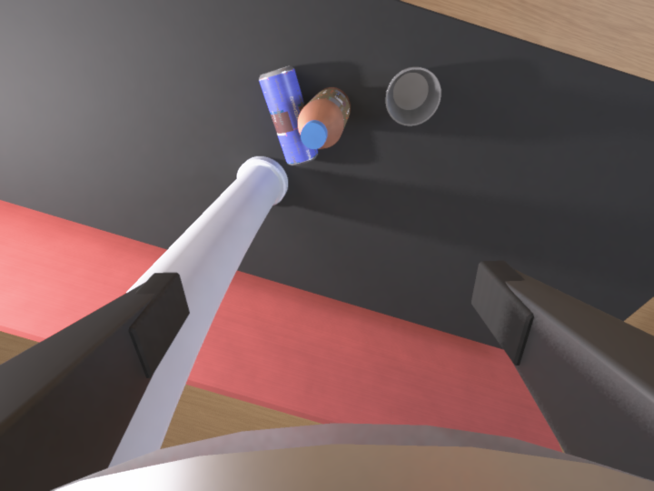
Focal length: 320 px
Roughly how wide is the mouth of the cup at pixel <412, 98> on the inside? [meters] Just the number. 0.068
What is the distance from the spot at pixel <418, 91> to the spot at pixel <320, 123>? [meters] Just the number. 0.191
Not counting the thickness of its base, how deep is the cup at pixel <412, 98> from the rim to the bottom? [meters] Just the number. 0.050
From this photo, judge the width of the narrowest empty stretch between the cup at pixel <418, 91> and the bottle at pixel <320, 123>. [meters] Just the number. 0.054
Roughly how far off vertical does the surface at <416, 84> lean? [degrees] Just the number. 90
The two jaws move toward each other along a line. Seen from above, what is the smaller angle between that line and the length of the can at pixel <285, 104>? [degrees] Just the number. 77
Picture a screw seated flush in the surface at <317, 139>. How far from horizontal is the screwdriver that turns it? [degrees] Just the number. 90
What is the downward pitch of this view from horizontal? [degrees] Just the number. 55
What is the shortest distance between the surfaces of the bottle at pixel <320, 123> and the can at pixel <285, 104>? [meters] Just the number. 0.006
